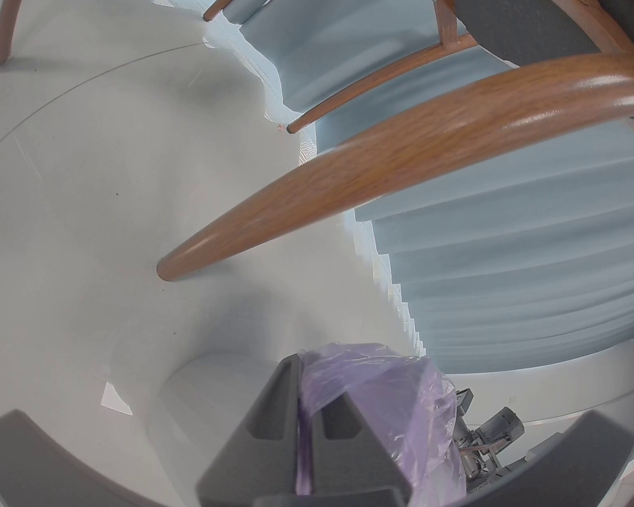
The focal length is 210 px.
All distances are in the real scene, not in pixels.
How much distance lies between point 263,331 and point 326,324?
191 millimetres

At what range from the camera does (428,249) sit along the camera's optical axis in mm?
765

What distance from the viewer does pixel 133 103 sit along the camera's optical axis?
0.562ft

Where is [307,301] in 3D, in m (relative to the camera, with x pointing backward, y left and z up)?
(-0.419, 0.018, -0.097)

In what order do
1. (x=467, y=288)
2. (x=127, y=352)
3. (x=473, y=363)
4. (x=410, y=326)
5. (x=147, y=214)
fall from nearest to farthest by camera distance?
1. (x=127, y=352)
2. (x=147, y=214)
3. (x=467, y=288)
4. (x=410, y=326)
5. (x=473, y=363)

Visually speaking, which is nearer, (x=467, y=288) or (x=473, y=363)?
(x=467, y=288)

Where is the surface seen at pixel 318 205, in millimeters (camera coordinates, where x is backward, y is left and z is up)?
(-88, -1, 20)

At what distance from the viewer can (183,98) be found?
23.6 cm

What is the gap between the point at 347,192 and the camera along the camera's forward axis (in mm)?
81

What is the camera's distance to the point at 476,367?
5.716 ft

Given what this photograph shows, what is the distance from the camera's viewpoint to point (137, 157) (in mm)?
183

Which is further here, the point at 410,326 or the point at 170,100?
the point at 410,326

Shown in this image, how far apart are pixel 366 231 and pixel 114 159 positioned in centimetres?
71.0

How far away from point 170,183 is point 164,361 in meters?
0.216

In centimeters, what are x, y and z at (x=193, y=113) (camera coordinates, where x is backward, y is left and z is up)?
(-25.2, 18.7, 21.9)

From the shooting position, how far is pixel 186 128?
0.790ft

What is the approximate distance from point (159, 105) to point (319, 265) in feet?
1.381

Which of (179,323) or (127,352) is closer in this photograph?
(127,352)

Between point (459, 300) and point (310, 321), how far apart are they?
0.866 meters

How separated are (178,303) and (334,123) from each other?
0.515 meters

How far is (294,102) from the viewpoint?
408 mm

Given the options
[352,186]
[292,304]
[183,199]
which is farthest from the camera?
[292,304]

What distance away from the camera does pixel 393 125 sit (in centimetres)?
6.4
